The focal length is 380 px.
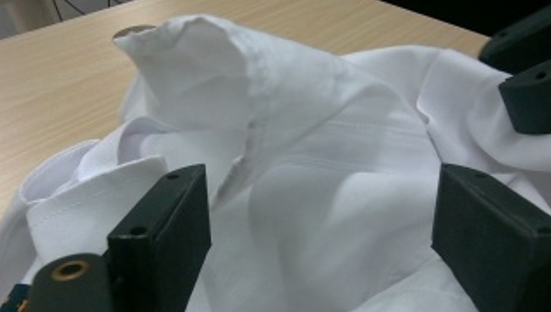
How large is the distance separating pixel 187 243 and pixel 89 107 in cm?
24.5

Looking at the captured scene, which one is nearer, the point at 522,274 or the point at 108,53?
the point at 522,274

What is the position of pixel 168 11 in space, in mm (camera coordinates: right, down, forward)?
(-116, -158, 420)

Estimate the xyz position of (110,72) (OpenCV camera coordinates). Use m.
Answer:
(-0.138, -0.070, 0.324)

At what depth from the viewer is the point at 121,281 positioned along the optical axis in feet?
0.213

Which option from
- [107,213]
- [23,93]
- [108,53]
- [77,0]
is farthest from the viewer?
[77,0]

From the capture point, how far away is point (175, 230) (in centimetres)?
7.3

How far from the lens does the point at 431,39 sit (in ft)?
1.234

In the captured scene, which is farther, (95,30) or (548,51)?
(95,30)

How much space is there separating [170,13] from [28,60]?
145mm

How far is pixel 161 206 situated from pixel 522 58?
0.131 m

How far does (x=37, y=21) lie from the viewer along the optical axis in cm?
160.1

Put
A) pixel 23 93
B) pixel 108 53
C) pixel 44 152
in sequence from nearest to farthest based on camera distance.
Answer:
pixel 44 152
pixel 23 93
pixel 108 53

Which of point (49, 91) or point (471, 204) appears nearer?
point (471, 204)

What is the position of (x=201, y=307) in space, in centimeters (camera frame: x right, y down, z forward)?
(-2.2, 4.6, 11.4)

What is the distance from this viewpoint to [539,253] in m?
0.060

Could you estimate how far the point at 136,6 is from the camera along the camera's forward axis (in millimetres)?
430

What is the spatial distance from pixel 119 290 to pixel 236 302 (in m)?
0.061

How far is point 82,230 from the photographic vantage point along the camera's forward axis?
0.349 feet

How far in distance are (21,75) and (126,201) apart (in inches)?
10.76

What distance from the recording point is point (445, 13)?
97.3 centimetres

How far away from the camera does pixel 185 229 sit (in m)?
0.080
